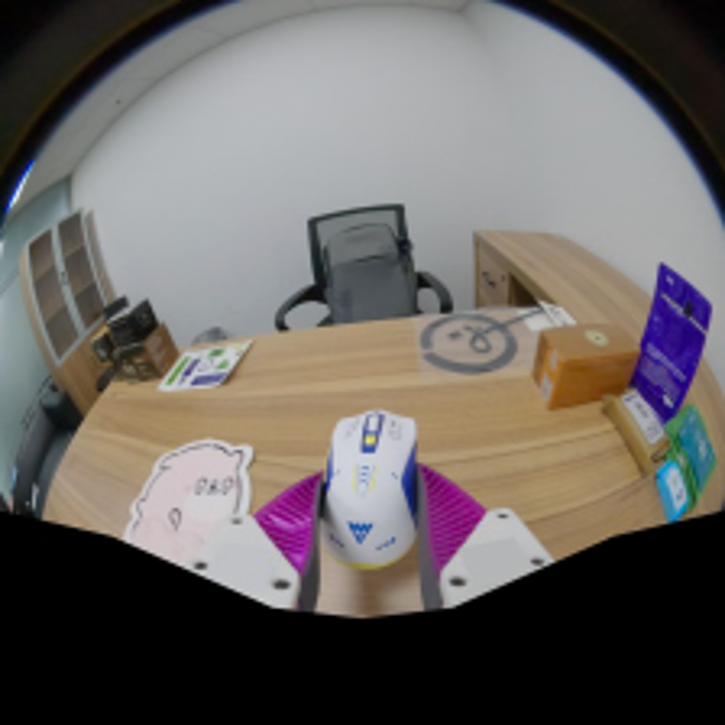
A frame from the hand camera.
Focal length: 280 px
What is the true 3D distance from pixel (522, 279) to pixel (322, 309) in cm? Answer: 128.2
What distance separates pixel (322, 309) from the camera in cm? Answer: 173.4
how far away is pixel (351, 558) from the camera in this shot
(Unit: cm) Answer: 11.5
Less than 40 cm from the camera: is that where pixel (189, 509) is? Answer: yes
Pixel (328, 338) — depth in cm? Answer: 51.4
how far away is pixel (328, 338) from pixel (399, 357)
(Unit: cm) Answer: 15.0
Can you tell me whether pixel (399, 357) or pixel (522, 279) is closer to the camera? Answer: pixel (399, 357)
